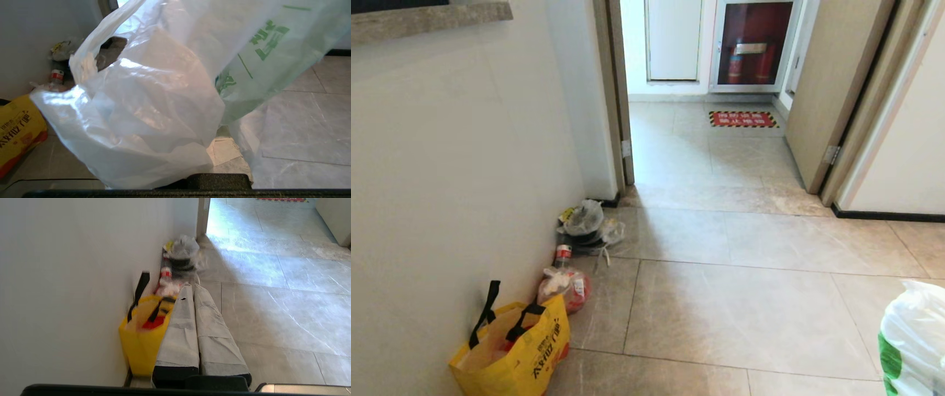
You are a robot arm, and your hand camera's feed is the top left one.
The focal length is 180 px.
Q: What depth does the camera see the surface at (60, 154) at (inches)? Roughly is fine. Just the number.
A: 32
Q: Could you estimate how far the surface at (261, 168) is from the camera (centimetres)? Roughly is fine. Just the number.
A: 72
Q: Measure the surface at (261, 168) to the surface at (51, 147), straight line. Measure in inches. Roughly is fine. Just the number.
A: 37
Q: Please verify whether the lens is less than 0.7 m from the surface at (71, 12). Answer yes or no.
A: No.
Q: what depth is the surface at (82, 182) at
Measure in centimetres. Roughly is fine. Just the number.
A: 72
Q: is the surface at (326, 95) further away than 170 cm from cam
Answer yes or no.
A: No.
